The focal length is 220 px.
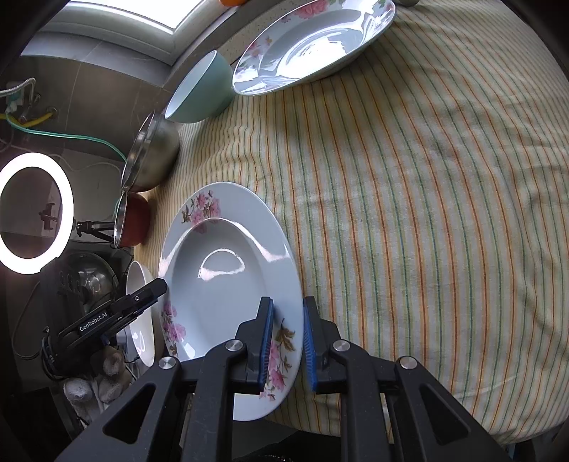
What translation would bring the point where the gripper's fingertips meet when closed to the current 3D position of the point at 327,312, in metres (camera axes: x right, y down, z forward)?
(0.025, 0.004, 0.000)

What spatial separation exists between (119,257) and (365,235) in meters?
0.80

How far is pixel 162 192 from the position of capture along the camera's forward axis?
1.043 ft

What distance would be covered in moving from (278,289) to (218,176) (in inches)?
5.81

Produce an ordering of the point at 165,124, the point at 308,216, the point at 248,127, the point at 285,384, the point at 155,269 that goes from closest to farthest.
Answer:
the point at 285,384, the point at 308,216, the point at 248,127, the point at 165,124, the point at 155,269

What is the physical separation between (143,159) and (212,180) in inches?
5.22

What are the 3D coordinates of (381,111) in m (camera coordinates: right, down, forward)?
(0.064, -0.090, 0.116)

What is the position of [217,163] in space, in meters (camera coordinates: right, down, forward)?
(-0.072, -0.088, 0.214)

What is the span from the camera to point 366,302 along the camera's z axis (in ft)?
0.38

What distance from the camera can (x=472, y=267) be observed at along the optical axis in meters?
0.08

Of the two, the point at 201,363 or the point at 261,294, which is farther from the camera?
the point at 261,294

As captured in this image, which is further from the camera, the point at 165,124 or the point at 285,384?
the point at 165,124

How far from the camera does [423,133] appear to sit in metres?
0.10

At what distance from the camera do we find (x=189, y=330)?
201 millimetres

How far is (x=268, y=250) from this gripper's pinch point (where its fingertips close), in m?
0.04

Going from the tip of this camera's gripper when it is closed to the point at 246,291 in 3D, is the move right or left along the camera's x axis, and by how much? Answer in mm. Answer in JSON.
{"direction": "left", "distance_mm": 31}

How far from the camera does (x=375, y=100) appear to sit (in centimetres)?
11.8

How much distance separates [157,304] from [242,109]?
263 mm

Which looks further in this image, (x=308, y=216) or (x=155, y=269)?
(x=155, y=269)

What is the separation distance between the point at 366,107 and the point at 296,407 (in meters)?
0.23

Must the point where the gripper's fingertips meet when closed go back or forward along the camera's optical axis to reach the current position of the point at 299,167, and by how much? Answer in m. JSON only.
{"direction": "forward", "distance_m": 0.022}

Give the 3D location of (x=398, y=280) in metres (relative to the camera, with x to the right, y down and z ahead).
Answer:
(0.061, 0.018, 0.107)

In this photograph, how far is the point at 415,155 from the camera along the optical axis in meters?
0.10

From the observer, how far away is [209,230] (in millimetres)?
184

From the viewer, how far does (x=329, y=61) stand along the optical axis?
0.466ft

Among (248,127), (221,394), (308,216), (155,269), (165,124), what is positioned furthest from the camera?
(155,269)

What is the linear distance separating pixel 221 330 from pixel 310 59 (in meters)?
0.27
